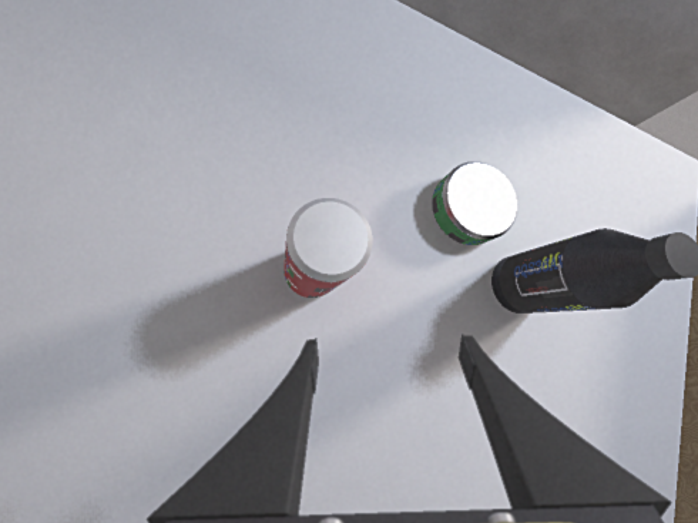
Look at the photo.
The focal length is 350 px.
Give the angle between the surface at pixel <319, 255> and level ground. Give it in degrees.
0 degrees
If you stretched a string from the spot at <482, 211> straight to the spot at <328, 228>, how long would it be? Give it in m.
0.202 meters
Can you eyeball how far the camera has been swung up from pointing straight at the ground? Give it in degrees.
15 degrees
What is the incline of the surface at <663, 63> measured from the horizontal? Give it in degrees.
90 degrees
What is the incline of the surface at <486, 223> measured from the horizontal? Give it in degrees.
0 degrees
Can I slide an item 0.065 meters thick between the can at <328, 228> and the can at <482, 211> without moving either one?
yes
